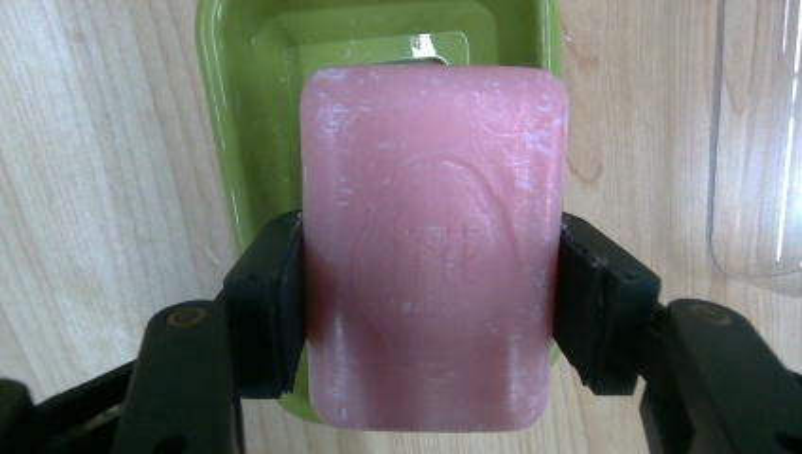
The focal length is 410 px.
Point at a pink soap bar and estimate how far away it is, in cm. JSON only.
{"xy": [432, 140], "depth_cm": 7.3}
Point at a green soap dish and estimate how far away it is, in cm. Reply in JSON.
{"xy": [269, 42], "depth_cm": 11.6}
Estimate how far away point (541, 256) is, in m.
0.08
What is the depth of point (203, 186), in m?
0.14
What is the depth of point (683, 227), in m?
0.16
